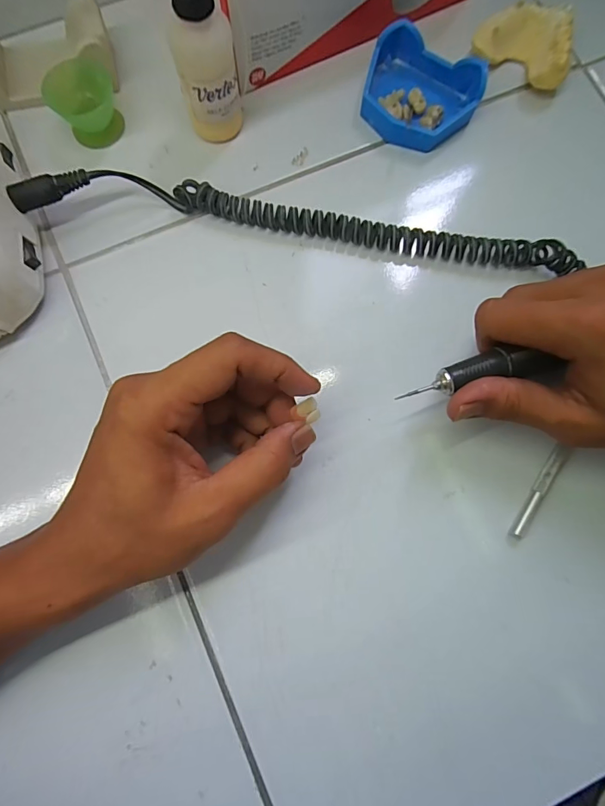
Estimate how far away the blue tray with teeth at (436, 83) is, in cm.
28.9
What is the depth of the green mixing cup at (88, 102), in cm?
28.2
